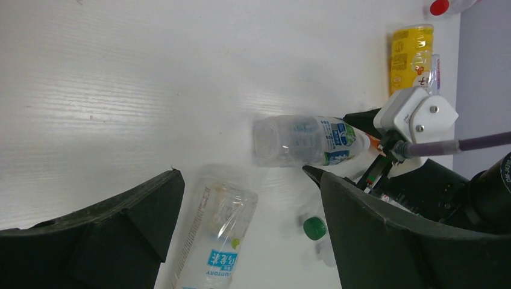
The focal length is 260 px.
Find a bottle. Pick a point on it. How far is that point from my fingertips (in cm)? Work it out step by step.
Where the fingertips would meet: pixel (250, 176), depth ≈ 14.9 cm
Bottle: pixel (297, 139), depth ≈ 33.0 cm
Forward = object depth - fingertip depth = 33.0 - 14.9 = 18.1 cm
Right of the fingertips ≈ 5.3 cm
Down from the fingertips ≈ -2.6 cm
Straight-line distance = √(forward² + right² + down²) = √(18.1² + 5.3² + (-2.6)²) = 19.0 cm
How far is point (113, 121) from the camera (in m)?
0.27
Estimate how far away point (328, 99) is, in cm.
43.3
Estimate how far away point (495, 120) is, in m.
0.66
